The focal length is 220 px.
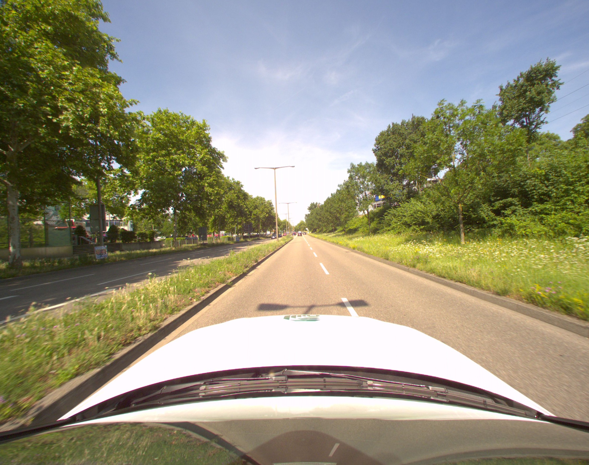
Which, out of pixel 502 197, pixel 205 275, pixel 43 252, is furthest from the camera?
pixel 43 252

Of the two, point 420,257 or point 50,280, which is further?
point 50,280

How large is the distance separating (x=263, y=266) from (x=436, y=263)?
22.3 feet

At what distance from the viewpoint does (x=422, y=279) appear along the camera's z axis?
22.3 ft

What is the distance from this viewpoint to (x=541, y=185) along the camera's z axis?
37.1ft

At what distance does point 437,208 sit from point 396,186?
10.7 m

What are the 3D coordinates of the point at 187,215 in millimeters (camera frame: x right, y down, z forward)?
(-15664, -2243, 31066)

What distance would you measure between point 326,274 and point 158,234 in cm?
5574

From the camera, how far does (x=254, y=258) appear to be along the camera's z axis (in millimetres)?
10642

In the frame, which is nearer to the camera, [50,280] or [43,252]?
[50,280]

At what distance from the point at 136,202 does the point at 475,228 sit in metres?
30.3

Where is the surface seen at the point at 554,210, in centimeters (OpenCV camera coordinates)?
(1184, -93, 1020)

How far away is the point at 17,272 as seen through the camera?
10.6 meters

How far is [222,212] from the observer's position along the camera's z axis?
127 feet

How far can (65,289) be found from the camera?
22.7 feet

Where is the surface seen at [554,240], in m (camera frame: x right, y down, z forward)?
(10.53, 0.39, 9.09)

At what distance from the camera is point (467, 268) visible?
6.00 m

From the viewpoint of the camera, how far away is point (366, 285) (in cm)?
618

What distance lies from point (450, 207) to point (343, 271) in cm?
1383

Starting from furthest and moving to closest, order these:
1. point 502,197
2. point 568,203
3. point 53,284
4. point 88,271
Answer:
point 502,197 > point 88,271 > point 568,203 > point 53,284

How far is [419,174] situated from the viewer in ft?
44.1

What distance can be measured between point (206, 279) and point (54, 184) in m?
16.6
